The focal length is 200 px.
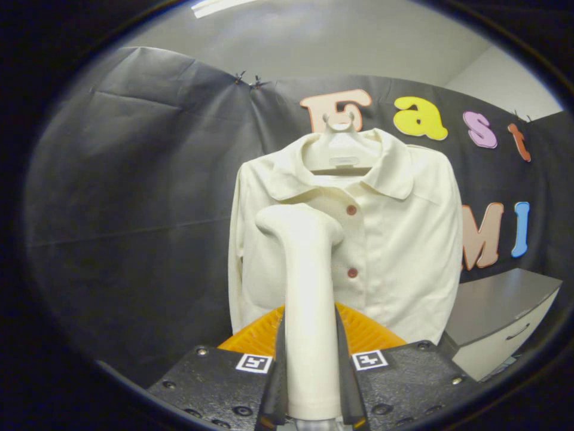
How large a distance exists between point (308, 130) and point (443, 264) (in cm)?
64.9

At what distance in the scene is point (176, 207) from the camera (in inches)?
16.83

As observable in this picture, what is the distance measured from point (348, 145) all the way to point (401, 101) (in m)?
0.619

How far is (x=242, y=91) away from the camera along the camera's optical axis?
65.3 cm

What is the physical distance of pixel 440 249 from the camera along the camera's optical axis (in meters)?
0.224

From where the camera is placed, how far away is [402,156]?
266mm

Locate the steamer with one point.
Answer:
[307, 311]

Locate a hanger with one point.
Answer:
(339, 152)

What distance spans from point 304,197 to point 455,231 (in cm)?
25.3

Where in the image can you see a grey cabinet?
(501, 317)

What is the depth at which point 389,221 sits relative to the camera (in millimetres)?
250

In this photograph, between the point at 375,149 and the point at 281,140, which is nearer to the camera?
the point at 375,149

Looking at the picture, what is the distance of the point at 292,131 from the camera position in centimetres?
67.7

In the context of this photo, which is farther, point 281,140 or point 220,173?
point 281,140

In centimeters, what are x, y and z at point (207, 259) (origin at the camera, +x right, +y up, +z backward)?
(-20.3, -12.3, -45.5)

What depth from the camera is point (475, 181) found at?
0.497 m

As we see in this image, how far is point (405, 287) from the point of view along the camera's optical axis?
22.7cm

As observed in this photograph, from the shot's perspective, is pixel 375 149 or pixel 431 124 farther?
pixel 431 124

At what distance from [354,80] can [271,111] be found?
0.404 metres

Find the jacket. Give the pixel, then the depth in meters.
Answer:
[399, 239], 0.243 meters

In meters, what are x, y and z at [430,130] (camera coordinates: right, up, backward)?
(0.545, 0.402, -0.550)
